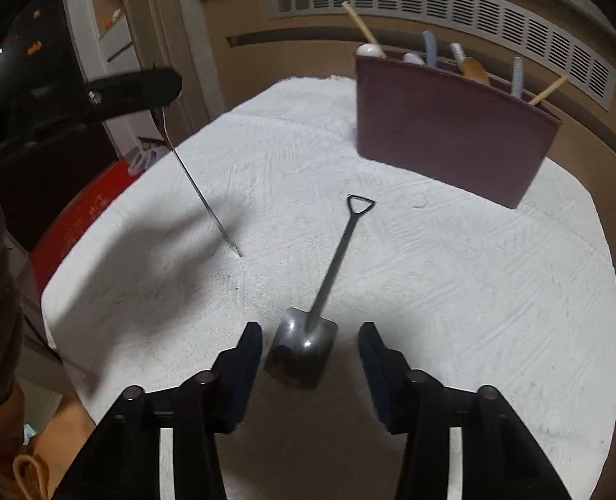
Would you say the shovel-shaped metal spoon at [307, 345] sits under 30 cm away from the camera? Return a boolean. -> true
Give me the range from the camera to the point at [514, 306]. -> around 13.4 cm
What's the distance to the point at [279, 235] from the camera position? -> around 18.7 cm
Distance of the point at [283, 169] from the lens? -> around 23.7 cm
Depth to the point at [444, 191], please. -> around 20.5 cm
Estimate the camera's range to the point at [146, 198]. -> around 23.7 cm
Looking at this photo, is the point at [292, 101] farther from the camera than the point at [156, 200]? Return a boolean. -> true
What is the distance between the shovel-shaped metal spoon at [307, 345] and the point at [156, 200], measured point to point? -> around 21.6 cm
